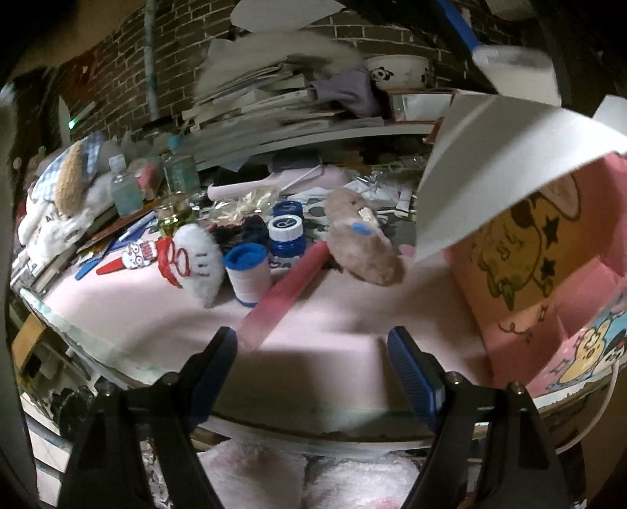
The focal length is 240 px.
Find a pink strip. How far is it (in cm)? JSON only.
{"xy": [281, 291], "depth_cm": 15.1}
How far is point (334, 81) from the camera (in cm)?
30.2
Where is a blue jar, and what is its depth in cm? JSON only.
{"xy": [285, 235], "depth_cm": 19.1}
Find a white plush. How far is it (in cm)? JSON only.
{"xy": [197, 260], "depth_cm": 14.2}
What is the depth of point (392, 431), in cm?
8.8
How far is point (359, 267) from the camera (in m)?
0.153
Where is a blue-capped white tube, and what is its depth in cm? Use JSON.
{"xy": [249, 274], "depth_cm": 14.2}
